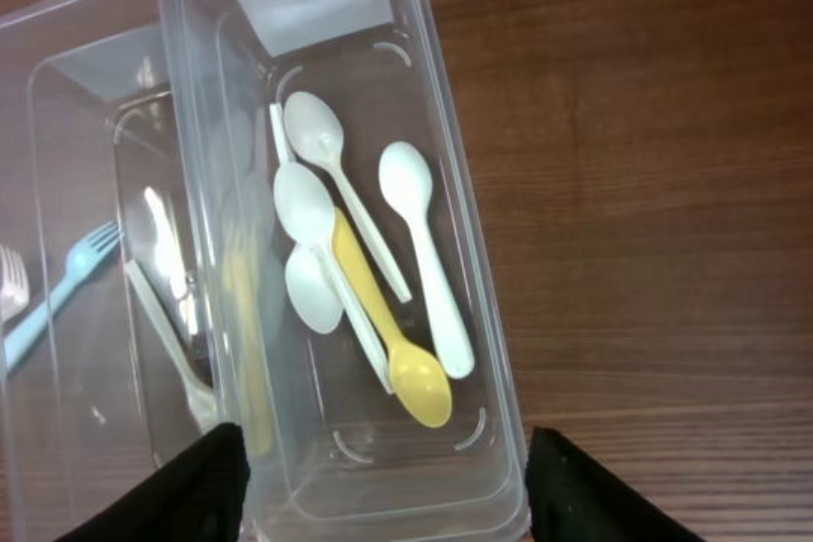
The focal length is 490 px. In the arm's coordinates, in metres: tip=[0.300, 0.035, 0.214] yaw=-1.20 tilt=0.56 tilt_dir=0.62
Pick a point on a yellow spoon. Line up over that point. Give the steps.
Yellow spoon: pixel (417, 378)
Going straight down, the gripper lands at: (439, 362)
Offset right in the image ≈ -0.013 m
Offset up in the image ≈ -0.010 m
Image right, in the arm's axes = (cos(yaw), sin(yaw)) = (cos(-1.20), sin(-1.20)) = (0.362, -0.932)
Image up, in the arm's axes = (-sin(yaw), cos(yaw)) = (0.932, 0.362)
Move = offset right · image right + offset up · image up = -0.013 · (0.362, -0.932) + (-0.010) · (0.932, 0.362) = (-0.014, 0.008) m
Goal = tip + move = (0.300, 0.035) + (-0.014, 0.008) = (0.286, 0.043) m
Length of the move = √((-0.014)² + 0.008²) = 0.016 m
Already lined up (within 0.02 m)? 0.016 < 0.02, so yes
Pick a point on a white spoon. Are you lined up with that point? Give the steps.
White spoon: pixel (405, 172)
Going straight down, the gripper lands at: (439, 362)
Offset right in the image ≈ -0.021 m
Offset up in the image ≈ 0.120 m
Image right, in the arm's axes = (cos(yaw), sin(yaw)) = (cos(-1.20), sin(-1.20)) = (0.362, -0.932)
Image up, in the arm's axes = (-sin(yaw), cos(yaw)) = (0.932, 0.362)
Move = offset right · image right + offset up · image up = -0.021 · (0.362, -0.932) + 0.120 · (0.932, 0.362) = (0.104, 0.063) m
Goal = tip + move = (0.300, 0.035) + (0.104, 0.063) = (0.404, 0.098) m
Length of the move = √(0.104² + 0.063²) = 0.122 m
Lined up (within 0.02 m)? 0.122 ≥ 0.02, so no
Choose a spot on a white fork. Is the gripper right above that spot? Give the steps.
White fork: pixel (14, 298)
Going straight down, the gripper lands at: (439, 362)
Offset right in the image ≈ -0.331 m
Offset up in the image ≈ 0.041 m
Image right, in the arm's axes = (cos(yaw), sin(yaw)) = (cos(-1.20), sin(-1.20)) = (0.362, -0.932)
Image up, in the arm's axes = (-sin(yaw), cos(yaw)) = (0.932, 0.362)
Move = offset right · image right + offset up · image up = -0.331 · (0.362, -0.932) + 0.041 · (0.932, 0.362) = (-0.082, 0.323) m
Goal = tip + move = (0.300, 0.035) + (-0.082, 0.323) = (0.218, 0.358) m
Length of the move = √((-0.082)² + 0.323²) = 0.333 m
Lined up (within 0.02 m)? 0.333 ≥ 0.02, so no
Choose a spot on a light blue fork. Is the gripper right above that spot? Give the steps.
Light blue fork: pixel (94, 249)
Going straight down, the gripper lands at: (439, 362)
Offset right in the image ≈ -0.262 m
Offset up in the image ≈ 0.078 m
Image right, in the arm's axes = (cos(yaw), sin(yaw)) = (cos(-1.20), sin(-1.20)) = (0.362, -0.932)
Image up, in the arm's axes = (-sin(yaw), cos(yaw)) = (0.932, 0.362)
Move = offset right · image right + offset up · image up = -0.262 · (0.362, -0.932) + 0.078 · (0.932, 0.362) = (-0.022, 0.272) m
Goal = tip + move = (0.300, 0.035) + (-0.022, 0.272) = (0.278, 0.307) m
Length of the move = √((-0.022)² + 0.272²) = 0.273 m
Lined up (within 0.02 m)? 0.273 ≥ 0.02, so no
